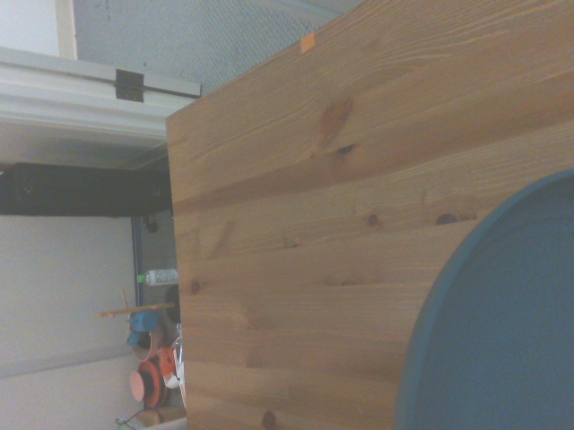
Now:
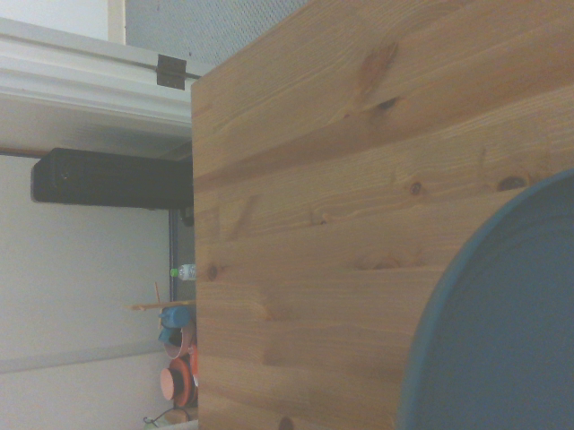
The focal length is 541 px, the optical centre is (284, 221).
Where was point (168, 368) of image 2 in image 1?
[137, 371]
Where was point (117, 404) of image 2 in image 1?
[89, 410]
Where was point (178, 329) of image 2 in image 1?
[146, 332]
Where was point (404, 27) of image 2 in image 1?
[357, 86]
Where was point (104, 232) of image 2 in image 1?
[67, 242]
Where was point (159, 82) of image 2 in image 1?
[118, 96]
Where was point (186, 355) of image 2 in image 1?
[156, 357]
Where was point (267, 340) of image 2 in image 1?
[250, 347]
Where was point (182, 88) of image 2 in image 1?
[141, 100]
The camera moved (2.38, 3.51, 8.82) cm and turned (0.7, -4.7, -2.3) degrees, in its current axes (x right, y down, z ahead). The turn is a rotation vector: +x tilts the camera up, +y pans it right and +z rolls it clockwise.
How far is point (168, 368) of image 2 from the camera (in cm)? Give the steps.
Same point in image 1: (137, 371)
Lens distortion: small
Without the rotation = (137, 371) rotated by (-0.7, 4.7, 2.3) degrees = (177, 370)
Disparity in x = 177 − 168 = 9 px, too small to triangulate
Depth ≈ 219.9 cm
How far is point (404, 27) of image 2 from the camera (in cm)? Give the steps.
Same point in image 1: (357, 86)
Lens distortion: small
Without the rotation = (357, 86) rotated by (-0.7, 4.7, 2.3) degrees = (408, 95)
Disparity in y = 95 − 27 = 68 px
Pixels from centre = 95 − 221 = -126 px
Depth = (focal length × move down − pixels from centre × move ahead) ÷ disparity = (541 × 3.51 − (-126) × 8.82) ÷ 68 = (1898.91 − (-1111.32)) ÷ 68 = 3010.23 ÷ 68 = 44.3 cm
